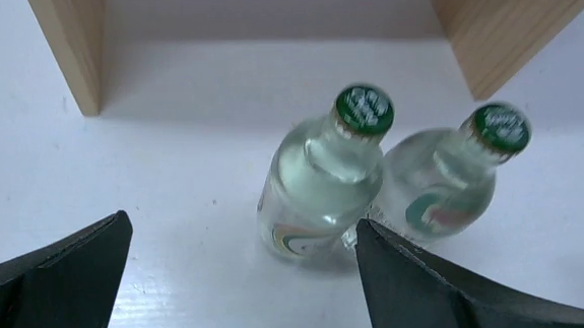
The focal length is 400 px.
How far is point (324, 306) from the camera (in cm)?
30.2
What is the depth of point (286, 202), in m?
0.227
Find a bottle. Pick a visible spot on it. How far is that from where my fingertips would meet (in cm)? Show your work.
Where the fingertips would meet: at (241, 225), depth ≈ 14.9 cm
Bottle: at (323, 181), depth ≈ 20.4 cm
Ahead = object depth − fingertip depth = 20.4 − 14.9 = 5.5 cm
Right of the fingertips ≈ 4.0 cm
Down from the fingertips ≈ -1.6 cm
Total distance = √(ahead² + right² + down²) = √(5.5² + 4.0² + (-1.6)²) = 7.0 cm
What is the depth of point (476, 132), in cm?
18.4
